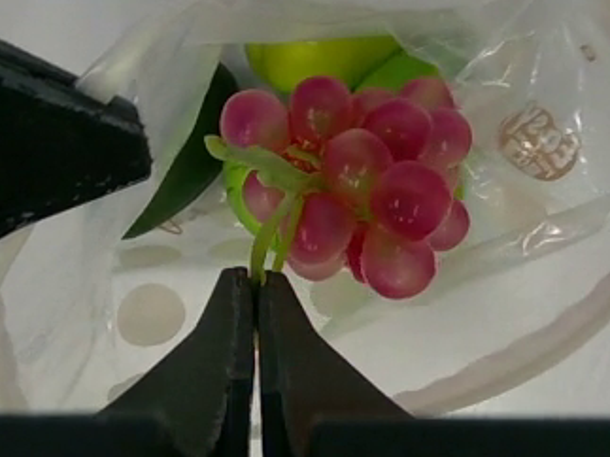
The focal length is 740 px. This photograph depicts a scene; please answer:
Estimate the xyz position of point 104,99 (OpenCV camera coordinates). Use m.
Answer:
(-0.040, -0.026, 0.144)

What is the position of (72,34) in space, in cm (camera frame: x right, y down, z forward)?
(-12.9, -10.8, 39.9)

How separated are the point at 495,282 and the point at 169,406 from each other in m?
0.298

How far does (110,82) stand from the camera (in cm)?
14.3

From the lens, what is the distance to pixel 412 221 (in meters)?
0.166

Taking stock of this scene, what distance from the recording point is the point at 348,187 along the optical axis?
169 millimetres

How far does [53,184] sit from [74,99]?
0.69 inches

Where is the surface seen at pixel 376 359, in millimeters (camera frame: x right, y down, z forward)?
(35, 65, 377)

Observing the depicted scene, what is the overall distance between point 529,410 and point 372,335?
82mm

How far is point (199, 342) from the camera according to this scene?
0.105m

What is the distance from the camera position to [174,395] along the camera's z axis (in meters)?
0.086

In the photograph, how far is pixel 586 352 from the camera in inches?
13.97

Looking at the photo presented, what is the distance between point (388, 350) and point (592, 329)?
0.095 meters

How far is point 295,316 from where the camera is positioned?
0.387 ft

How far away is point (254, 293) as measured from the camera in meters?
0.132

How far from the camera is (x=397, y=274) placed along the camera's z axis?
17.2cm
